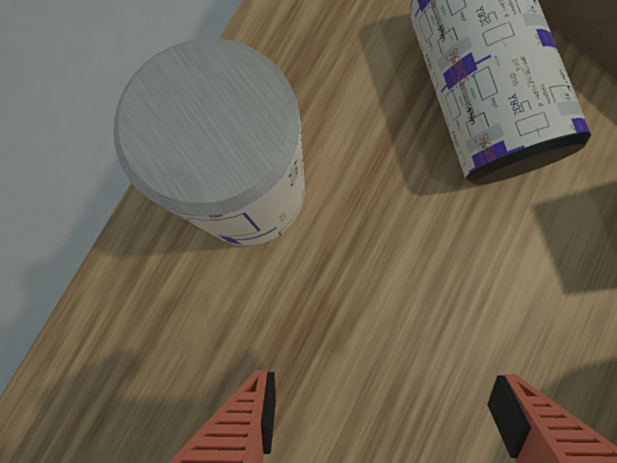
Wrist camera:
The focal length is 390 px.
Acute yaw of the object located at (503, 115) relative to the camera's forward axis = 12 deg
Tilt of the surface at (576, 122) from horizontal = 25 deg
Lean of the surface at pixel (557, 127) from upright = 89 deg
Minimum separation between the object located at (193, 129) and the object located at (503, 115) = 9.2 cm
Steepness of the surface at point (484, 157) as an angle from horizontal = 64 deg
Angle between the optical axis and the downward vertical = 9 deg
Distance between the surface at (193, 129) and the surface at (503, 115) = 15.6 cm
